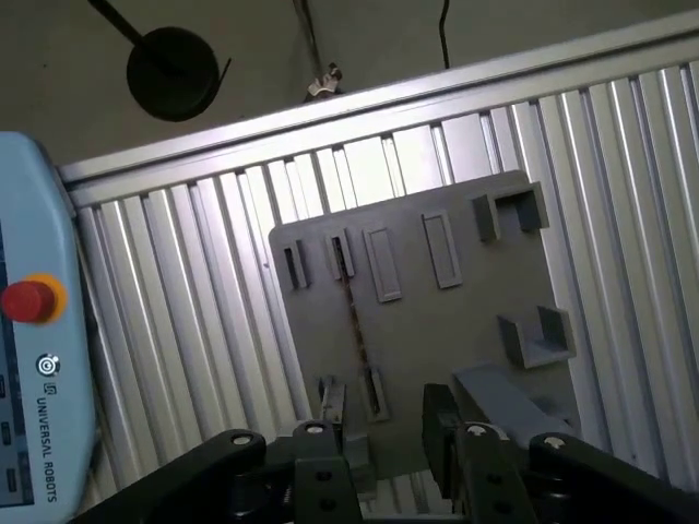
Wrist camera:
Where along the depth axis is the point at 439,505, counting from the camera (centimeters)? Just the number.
35.2

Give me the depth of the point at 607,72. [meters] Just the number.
0.335

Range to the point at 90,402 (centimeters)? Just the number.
32.1

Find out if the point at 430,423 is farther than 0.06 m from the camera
Yes.

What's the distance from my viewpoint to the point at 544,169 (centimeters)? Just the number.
34.0

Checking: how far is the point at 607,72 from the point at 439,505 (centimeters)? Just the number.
37.3

